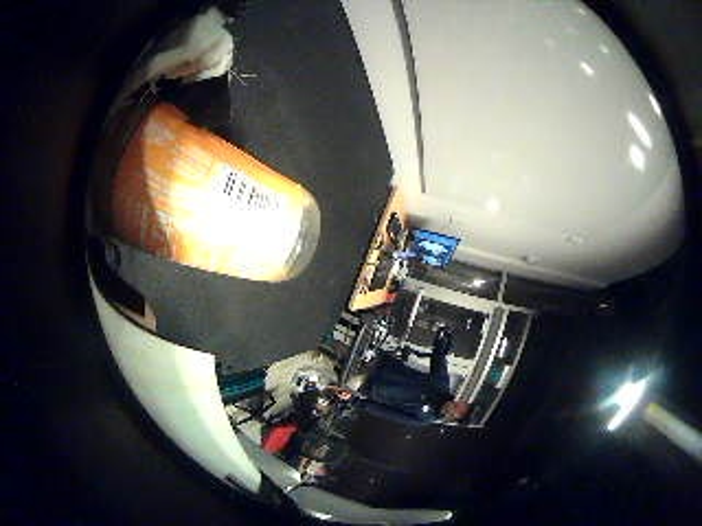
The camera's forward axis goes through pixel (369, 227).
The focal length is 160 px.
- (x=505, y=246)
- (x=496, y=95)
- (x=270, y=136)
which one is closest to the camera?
(x=270, y=136)

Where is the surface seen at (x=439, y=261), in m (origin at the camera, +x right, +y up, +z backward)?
(0.704, -0.419, -1.748)

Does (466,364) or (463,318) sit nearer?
(466,364)

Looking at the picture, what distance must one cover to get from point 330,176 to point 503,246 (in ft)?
5.191

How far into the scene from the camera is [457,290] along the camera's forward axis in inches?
89.30

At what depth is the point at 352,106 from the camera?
45.8cm

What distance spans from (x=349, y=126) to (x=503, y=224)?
45.60 inches

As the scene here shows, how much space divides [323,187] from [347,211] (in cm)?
15.2

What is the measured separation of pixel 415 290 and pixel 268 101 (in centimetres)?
259.9

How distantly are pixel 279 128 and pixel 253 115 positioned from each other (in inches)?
2.45

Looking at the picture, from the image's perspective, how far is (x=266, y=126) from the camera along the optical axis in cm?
24.1

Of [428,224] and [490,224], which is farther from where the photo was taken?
[428,224]

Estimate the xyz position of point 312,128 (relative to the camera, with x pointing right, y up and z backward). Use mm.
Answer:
(-147, 224, -345)

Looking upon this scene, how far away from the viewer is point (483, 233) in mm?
1242

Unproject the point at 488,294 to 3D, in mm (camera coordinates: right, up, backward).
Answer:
(1671, -1057, -2080)

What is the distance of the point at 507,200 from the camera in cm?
78.1

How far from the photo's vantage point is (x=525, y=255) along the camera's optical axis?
49.74 inches

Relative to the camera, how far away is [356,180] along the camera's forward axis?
0.581 metres

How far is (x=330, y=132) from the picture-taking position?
0.404 m

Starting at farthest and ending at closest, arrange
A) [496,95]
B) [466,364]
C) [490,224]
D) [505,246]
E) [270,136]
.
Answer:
[466,364] → [505,246] → [490,224] → [496,95] → [270,136]

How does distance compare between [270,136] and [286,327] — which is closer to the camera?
[270,136]

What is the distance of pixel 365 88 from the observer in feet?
1.629

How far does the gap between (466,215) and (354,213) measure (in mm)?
897
